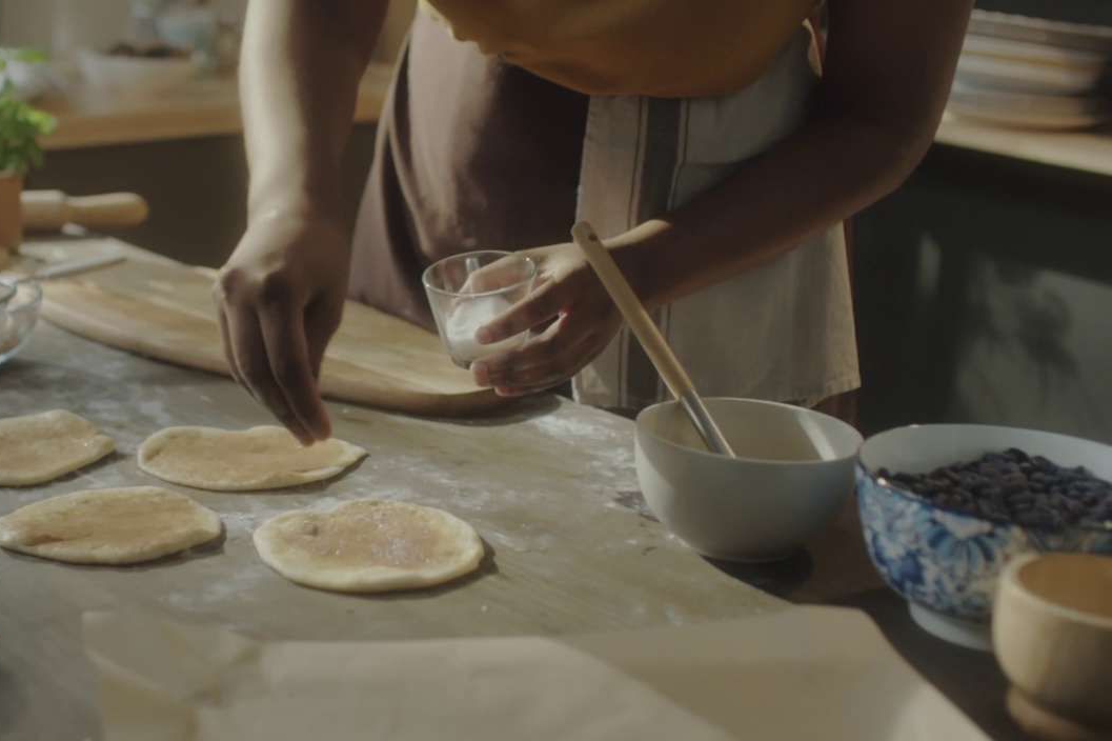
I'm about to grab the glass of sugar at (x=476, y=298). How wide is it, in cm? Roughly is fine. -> 8 centimetres.
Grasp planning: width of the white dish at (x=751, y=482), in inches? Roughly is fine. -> 5 inches.
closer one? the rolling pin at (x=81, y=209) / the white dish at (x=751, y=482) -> The white dish.
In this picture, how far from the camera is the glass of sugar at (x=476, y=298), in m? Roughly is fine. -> 1.25 metres.
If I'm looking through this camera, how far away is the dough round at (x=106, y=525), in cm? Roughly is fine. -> 122 centimetres.
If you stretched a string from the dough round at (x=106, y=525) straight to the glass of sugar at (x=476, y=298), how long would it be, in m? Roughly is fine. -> 0.27 metres.
